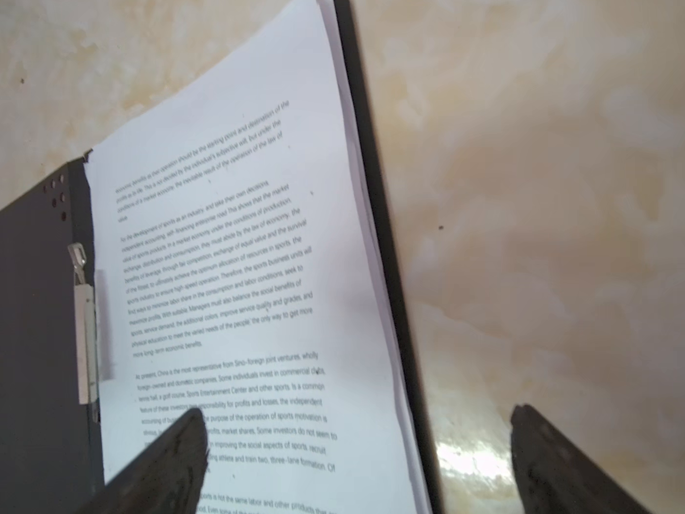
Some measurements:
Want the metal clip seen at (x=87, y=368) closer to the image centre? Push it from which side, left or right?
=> left
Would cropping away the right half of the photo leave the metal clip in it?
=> yes
